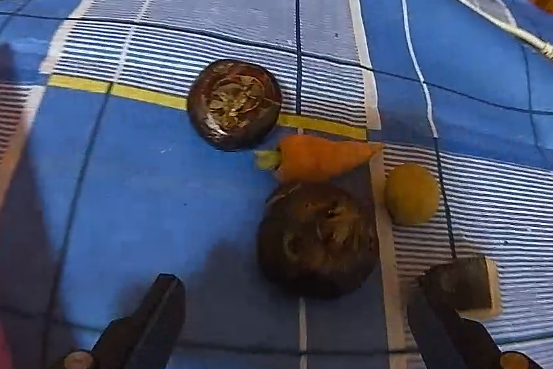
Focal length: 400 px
Operator: What's the spatial distance between the yellowish fruit at pixel 410,196 and the large dark round fruit at pixel 316,246?
(A) 0.034 m
(B) 0.057 m
Robot: B
Operator: How much jaw opening does the yellowish fruit at pixel 410,196 require?
(A) 0.025 m
(B) 0.012 m
Robot: A
Operator: Is the yellowish fruit at pixel 410,196 farther from the camera than the large dark round fruit at pixel 316,246, or is it the other way around?
(A) the yellowish fruit
(B) the large dark round fruit
Robot: A
Operator: Before the grasp: does the large dark round fruit at pixel 316,246 fit within a 0.02 m grip aperture?
(A) No
(B) Yes
Robot: A
